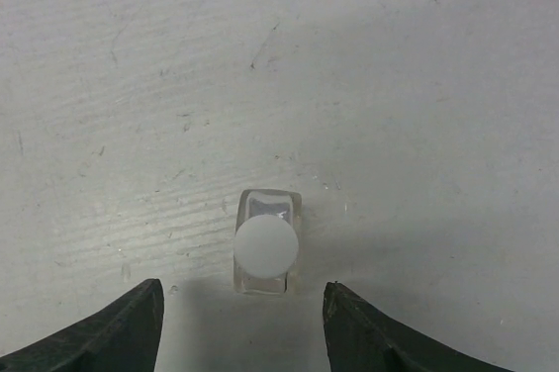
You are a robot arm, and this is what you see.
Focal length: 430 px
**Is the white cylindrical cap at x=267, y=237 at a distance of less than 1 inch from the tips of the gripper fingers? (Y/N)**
N.

